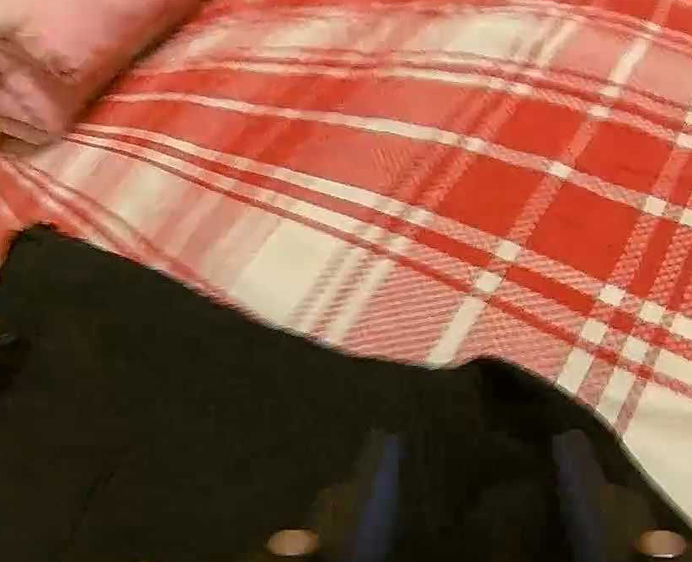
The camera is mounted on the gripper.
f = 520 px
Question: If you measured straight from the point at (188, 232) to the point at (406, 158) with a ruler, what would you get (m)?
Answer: 0.122 metres

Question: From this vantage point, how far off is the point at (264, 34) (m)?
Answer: 0.399 metres

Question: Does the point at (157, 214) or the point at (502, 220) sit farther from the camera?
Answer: the point at (157, 214)

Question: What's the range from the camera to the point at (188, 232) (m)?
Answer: 0.266 metres

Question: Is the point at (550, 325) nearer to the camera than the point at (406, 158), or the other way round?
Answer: the point at (550, 325)

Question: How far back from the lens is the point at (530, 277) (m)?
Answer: 0.161 metres

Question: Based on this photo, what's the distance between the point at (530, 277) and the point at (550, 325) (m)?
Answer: 0.020 metres

